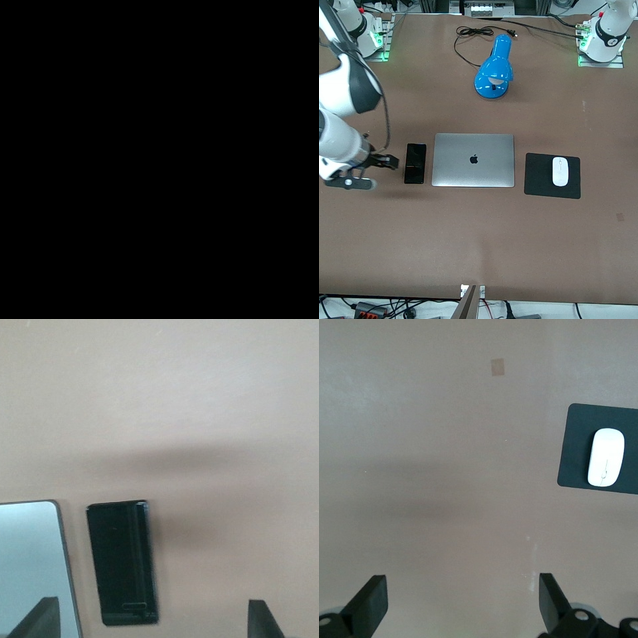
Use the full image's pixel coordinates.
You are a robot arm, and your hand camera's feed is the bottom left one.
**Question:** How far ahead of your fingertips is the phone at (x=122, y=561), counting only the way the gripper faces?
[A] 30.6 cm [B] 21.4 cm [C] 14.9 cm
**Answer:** [B]

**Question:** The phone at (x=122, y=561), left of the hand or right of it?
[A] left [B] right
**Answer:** [A]

